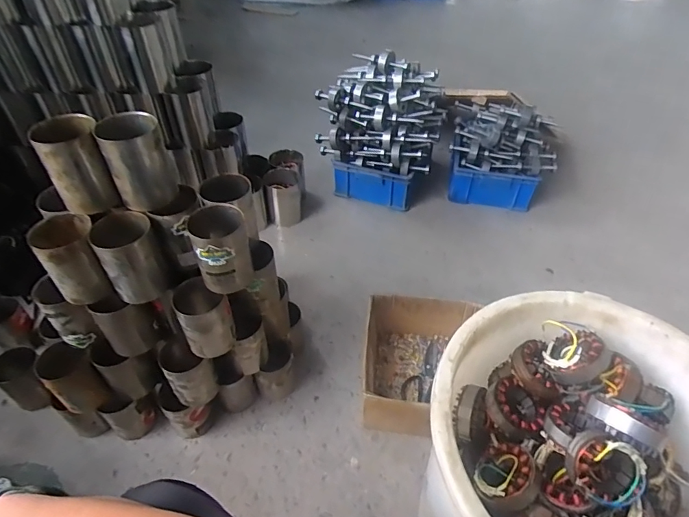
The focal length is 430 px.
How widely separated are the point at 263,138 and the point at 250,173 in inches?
20.21

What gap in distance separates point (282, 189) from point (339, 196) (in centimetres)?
24.2

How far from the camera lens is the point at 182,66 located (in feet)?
3.773

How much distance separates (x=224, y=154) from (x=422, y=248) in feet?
2.210

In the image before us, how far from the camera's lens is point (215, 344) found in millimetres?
795

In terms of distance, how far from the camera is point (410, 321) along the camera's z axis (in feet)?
3.600

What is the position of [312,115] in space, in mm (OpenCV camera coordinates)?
(-147, -666, 2009)

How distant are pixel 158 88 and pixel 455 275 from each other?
0.983m

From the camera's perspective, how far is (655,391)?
59.6 cm

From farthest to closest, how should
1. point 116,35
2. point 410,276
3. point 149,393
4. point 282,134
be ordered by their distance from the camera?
point 282,134
point 410,276
point 116,35
point 149,393

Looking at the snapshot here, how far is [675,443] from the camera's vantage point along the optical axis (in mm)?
624

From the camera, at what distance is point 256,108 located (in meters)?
1.797

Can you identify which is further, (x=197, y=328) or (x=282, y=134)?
(x=282, y=134)

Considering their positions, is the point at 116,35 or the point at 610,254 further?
the point at 610,254

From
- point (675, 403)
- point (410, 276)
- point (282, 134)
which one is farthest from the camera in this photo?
point (282, 134)

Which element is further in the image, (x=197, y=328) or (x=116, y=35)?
(x=116, y=35)

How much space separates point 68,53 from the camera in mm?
1021

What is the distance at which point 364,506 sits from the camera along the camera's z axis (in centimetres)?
87.1

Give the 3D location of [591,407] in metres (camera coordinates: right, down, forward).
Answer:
(0.316, 0.191, 0.553)

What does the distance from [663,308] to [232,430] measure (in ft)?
3.783

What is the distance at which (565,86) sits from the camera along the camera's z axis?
2.444 metres

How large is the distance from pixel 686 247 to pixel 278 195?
4.471ft

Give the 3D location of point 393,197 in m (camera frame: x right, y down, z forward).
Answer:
(0.167, -0.210, 1.477)
